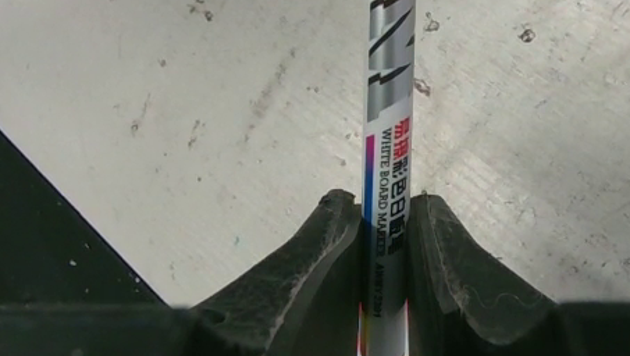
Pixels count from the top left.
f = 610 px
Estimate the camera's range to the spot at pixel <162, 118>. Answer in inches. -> Around 11.8 in.
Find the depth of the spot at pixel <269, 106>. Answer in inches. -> The spot at pixel <269, 106> sits about 10.6 in away.
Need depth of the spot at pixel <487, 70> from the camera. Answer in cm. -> That's 21.6 cm.
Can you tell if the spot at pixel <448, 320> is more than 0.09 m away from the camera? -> no
